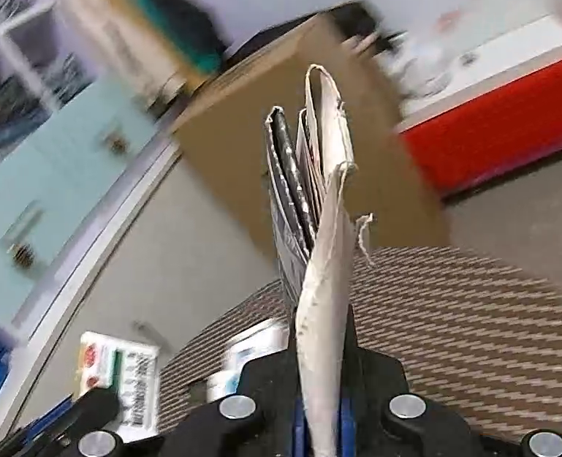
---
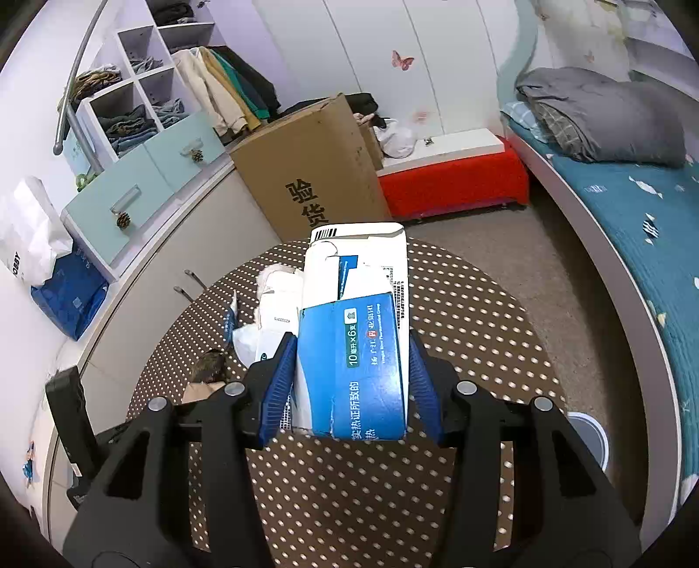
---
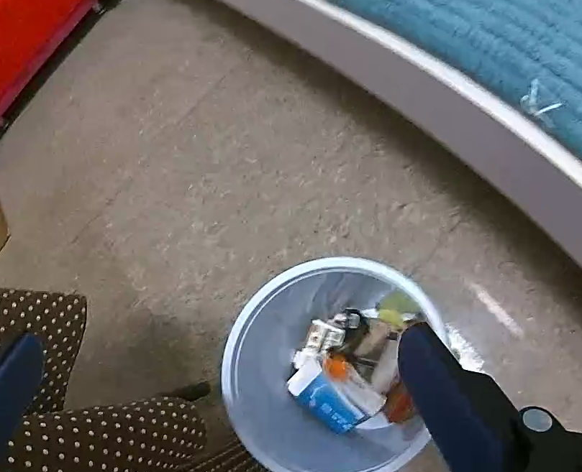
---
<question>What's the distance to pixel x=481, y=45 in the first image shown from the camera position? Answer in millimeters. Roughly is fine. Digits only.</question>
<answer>1417</answer>
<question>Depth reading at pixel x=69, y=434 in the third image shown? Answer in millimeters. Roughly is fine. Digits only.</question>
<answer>256</answer>
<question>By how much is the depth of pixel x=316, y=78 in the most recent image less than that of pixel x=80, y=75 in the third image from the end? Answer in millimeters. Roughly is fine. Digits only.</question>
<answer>318</answer>
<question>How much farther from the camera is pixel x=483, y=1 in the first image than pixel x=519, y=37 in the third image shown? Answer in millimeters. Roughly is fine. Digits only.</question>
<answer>1045</answer>
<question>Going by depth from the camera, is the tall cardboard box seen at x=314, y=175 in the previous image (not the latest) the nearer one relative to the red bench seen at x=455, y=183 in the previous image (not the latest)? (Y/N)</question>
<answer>Y</answer>
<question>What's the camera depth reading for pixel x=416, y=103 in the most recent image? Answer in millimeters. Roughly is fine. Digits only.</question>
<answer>419</answer>
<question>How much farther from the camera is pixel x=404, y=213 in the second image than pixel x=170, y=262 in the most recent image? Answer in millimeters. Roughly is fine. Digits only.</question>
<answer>534</answer>
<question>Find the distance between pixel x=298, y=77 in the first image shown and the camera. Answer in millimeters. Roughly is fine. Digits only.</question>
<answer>947</answer>
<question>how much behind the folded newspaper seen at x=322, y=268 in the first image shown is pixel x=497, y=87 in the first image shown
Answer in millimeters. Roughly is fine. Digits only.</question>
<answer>1134</answer>
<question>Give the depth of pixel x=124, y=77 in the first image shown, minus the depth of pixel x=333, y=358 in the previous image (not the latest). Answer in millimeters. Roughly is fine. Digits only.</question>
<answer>1078</answer>
